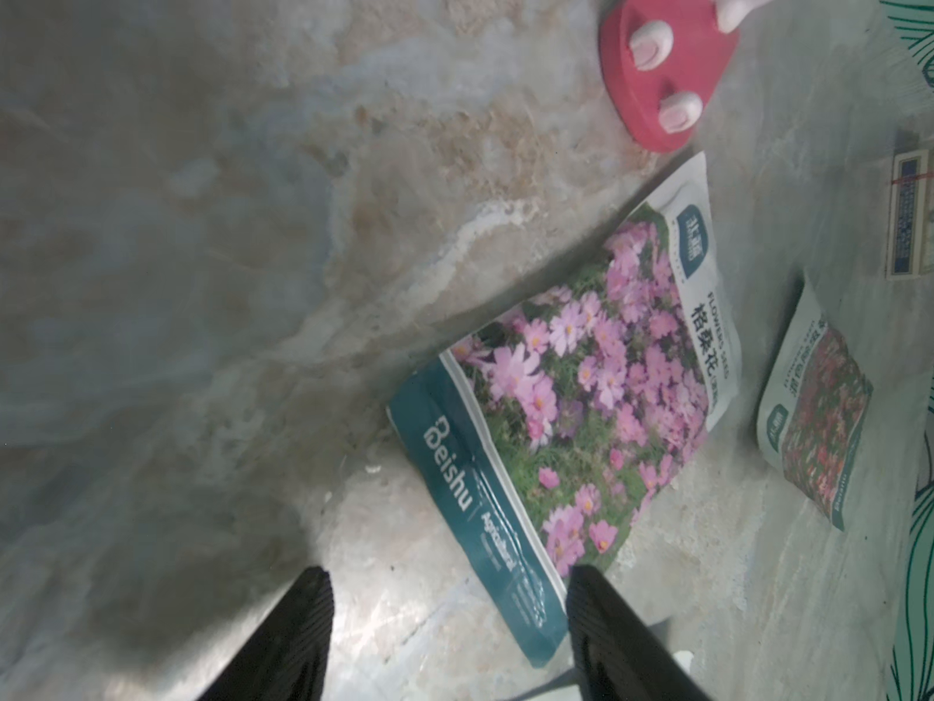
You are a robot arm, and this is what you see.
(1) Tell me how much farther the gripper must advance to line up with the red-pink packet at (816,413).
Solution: 15.3 centimeters
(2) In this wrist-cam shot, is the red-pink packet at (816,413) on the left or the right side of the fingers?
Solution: right
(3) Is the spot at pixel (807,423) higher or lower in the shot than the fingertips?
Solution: higher
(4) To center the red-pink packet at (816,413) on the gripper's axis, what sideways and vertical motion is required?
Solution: right by 24.4 centimeters, then down by 6.0 centimeters
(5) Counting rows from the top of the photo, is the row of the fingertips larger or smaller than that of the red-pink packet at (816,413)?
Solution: larger
